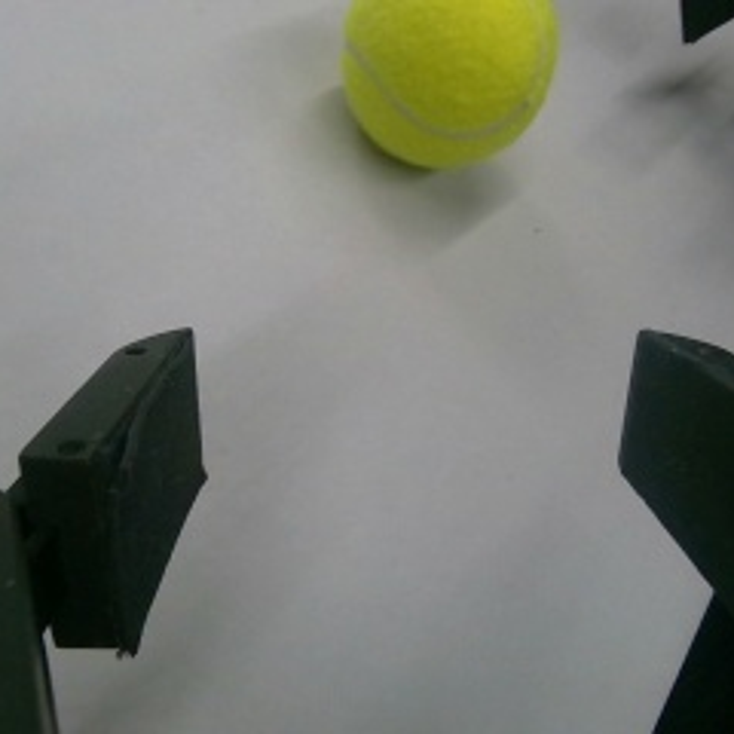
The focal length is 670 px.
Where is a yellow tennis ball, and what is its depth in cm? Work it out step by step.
Location: (448, 59)
Edges: (347, 84), (548, 84)
Size in pixels = 548 − 347 = 201 px
Real size ≈ 5.9 cm
Distance from the camera = focal length × real size ÷ size in pixels = 670 × 5.9 ÷ 201 = 19.7 cm
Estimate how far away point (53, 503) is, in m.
0.07
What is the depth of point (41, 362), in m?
0.16
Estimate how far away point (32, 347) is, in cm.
15.6
